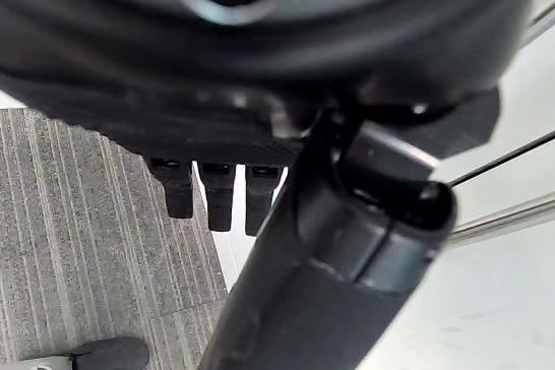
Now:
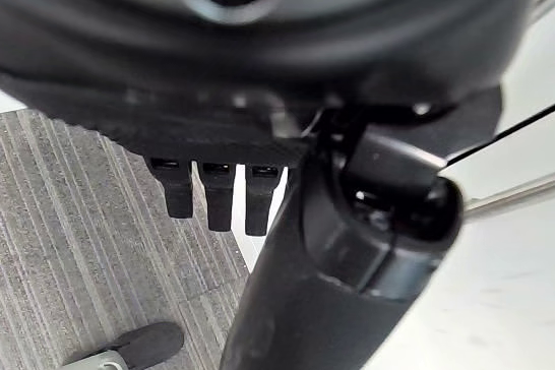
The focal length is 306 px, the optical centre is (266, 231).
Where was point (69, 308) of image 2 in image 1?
[35, 308]
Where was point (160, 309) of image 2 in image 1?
[130, 322]
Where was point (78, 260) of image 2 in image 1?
[55, 260]
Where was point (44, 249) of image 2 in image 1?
[22, 245]
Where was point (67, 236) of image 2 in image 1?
[48, 235]
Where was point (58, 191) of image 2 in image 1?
[48, 190]
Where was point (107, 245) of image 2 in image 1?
[87, 249]
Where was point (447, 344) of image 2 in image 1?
out of view
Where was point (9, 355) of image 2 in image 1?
out of view
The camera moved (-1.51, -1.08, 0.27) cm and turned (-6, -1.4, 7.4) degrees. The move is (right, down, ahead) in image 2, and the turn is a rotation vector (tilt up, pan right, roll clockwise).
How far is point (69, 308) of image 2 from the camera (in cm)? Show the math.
Same point in image 1: (35, 308)
Lens distortion: small
With the camera's turn undone = (35, 308) rotated by (6, 1.4, -7.4) degrees = (61, 301)
Disparity in x = 61 - 69 = -8 px, too small to triangulate
Depth: about 54.1 cm
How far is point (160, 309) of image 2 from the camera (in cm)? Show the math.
Same point in image 1: (130, 322)
Lens distortion: small
With the camera's turn undone = (130, 322) rotated by (6, 1.4, -7.4) degrees = (153, 303)
Disparity in x = 153 - 160 = -7 px, too small to triangulate
Depth: about 58.6 cm
